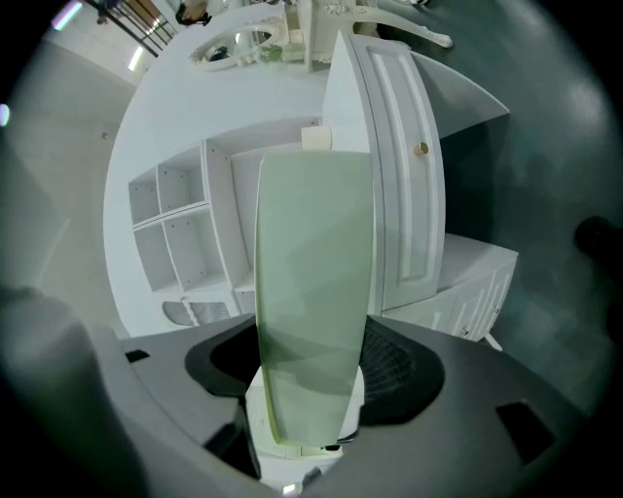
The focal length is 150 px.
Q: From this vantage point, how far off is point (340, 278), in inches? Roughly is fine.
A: Around 3 inches
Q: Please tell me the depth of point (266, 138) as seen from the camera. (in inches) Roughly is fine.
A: Around 24 inches
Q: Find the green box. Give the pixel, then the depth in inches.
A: (312, 263), 3 inches
